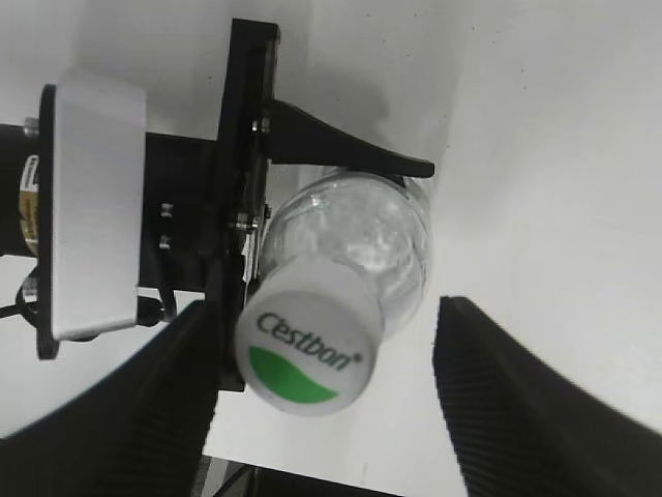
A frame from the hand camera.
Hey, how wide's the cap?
about 3.0cm
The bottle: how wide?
about 5.1cm
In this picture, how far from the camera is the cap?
about 10.7cm
